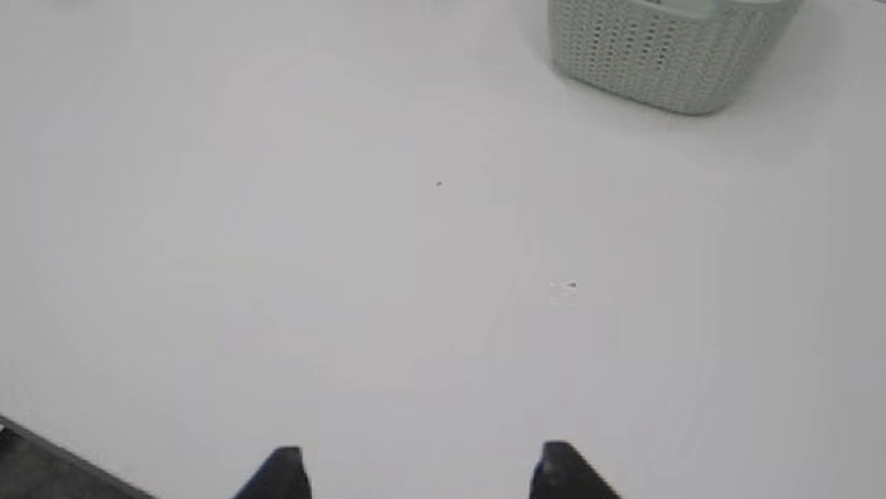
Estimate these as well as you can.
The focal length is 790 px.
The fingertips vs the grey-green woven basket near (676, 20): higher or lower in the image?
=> lower
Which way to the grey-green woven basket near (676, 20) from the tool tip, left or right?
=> right
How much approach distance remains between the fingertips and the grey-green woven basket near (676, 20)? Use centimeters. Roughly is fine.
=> 37
